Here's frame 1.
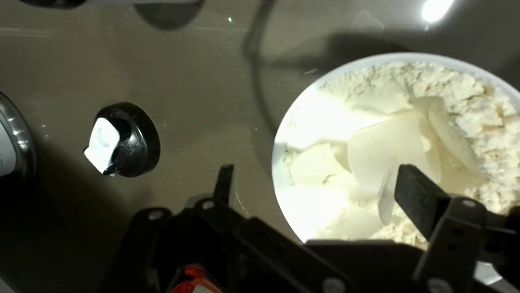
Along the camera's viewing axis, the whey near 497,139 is 6 inches out.
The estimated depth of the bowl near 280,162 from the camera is 9 inches.
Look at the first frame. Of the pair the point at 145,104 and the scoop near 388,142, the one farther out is the point at 145,104.
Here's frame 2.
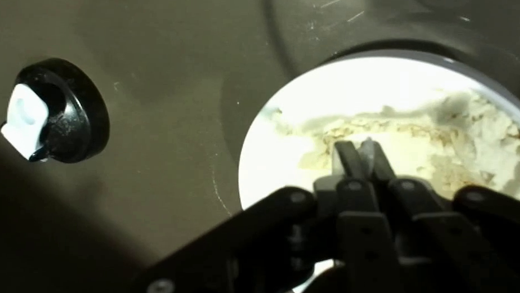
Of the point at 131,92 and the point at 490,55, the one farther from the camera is the point at 131,92.
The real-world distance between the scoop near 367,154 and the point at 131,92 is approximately 10 inches.
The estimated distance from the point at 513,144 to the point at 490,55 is 3 inches.
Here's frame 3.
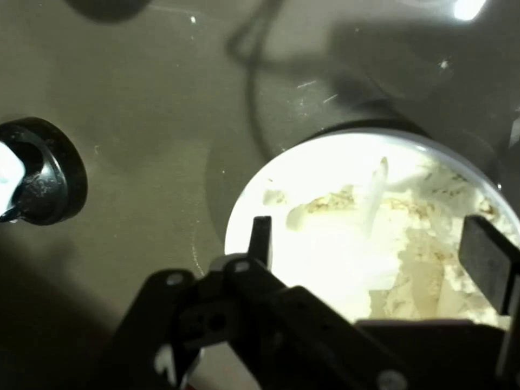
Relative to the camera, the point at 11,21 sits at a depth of 14 inches.
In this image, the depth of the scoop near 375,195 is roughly 8 inches.
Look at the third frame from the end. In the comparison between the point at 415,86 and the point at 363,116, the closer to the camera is the point at 415,86.
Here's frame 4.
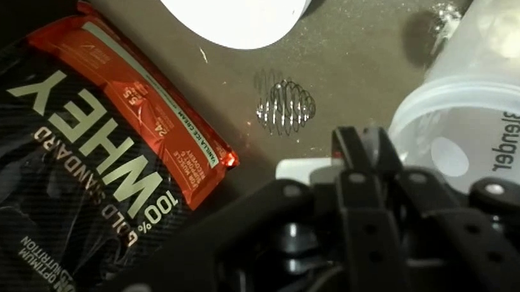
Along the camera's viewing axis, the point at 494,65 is 7 inches out.
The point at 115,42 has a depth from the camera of 21 inches.
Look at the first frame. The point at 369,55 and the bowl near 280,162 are 4 inches apart.
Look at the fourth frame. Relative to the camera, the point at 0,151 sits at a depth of 18 inches.
